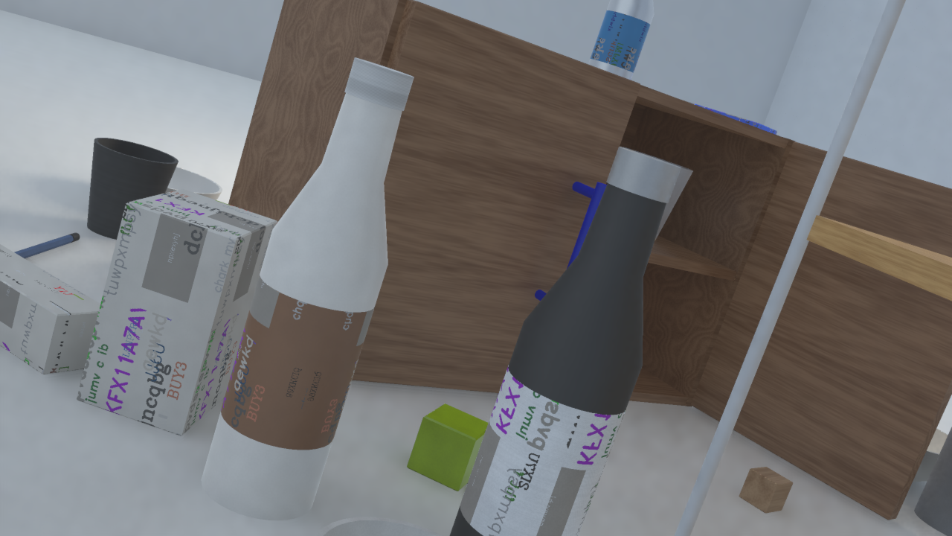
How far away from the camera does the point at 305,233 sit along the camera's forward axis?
0.451 m

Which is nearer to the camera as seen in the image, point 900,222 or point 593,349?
point 593,349

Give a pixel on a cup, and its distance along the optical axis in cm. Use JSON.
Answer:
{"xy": [123, 180], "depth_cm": 83.9}

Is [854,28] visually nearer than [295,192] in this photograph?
No

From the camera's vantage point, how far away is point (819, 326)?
84.7cm

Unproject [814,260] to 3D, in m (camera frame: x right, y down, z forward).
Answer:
(0.305, -0.007, 0.856)

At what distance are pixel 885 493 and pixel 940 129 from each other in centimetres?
343.1

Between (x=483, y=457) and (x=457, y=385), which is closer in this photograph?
(x=483, y=457)

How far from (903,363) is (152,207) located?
609 millimetres

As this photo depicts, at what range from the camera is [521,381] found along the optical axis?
0.439 metres

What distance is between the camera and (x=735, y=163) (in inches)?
36.51

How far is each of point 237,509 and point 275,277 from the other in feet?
0.393

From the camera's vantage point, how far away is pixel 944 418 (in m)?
1.294

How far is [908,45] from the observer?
154.83 inches

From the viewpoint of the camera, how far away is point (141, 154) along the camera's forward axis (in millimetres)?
900

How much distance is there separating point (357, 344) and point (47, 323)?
0.202 metres

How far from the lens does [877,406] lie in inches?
31.57

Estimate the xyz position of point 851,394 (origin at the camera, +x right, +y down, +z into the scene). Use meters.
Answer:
(0.325, 0.110, 0.819)
